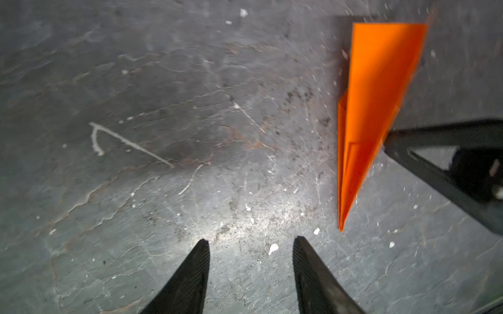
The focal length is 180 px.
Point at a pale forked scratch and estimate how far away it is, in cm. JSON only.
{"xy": [200, 166], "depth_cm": 16.0}
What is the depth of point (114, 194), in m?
0.146
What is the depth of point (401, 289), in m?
0.235
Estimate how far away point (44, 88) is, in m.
0.130
